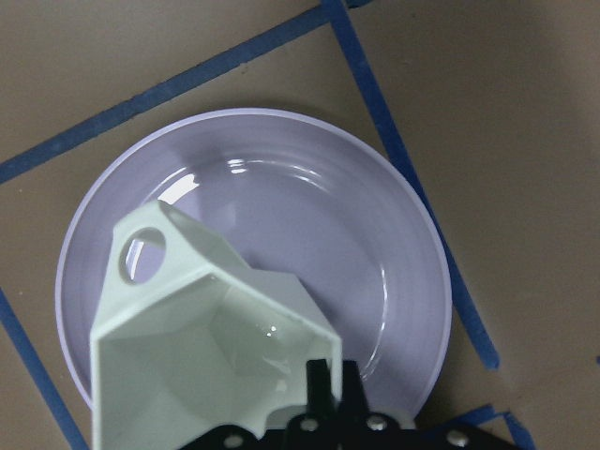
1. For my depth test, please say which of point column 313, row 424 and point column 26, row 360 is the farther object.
It's point column 26, row 360.
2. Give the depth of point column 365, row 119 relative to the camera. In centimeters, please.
22.9 centimeters from the camera.
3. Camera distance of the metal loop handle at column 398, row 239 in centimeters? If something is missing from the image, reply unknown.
unknown
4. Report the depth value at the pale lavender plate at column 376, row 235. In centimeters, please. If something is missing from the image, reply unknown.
The pale lavender plate at column 376, row 235 sits about 22.8 centimeters away.
